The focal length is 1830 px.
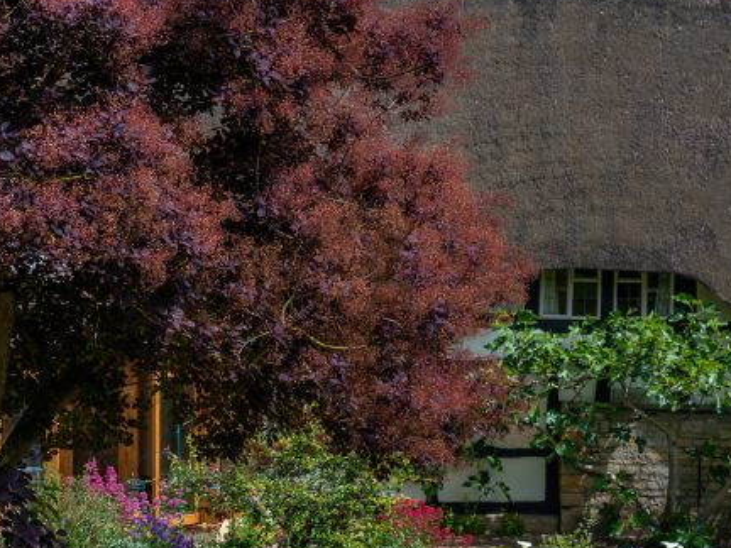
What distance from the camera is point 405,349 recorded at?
306 inches

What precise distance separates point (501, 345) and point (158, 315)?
14796 millimetres

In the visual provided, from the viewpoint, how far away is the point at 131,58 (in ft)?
22.9

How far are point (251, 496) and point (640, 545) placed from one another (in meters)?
7.00

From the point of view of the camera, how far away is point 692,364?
68.1 ft

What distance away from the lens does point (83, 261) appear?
257 inches

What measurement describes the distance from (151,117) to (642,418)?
15373mm

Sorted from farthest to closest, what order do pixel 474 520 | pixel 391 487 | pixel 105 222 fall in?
pixel 474 520 → pixel 391 487 → pixel 105 222

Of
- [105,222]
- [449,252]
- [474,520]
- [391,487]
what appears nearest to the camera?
[105,222]

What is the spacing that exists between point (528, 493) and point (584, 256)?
291 centimetres

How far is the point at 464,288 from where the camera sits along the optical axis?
7868 millimetres

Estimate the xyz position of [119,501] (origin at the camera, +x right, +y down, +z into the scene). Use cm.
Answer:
(-214, 198, 1587)

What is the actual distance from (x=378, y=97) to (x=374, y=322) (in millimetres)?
1075

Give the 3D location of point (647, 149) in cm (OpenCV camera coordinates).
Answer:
(344, -152, 2258)

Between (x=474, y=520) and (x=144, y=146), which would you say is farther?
(x=474, y=520)

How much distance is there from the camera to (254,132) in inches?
300

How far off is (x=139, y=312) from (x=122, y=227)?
0.44 m

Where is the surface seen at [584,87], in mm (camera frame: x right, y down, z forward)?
(2760, -2362, 23262)

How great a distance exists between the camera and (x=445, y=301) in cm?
777

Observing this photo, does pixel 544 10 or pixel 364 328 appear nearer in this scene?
pixel 364 328

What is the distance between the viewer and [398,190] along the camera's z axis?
7720 mm

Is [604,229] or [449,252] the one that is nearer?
[449,252]

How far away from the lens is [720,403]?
20.8m
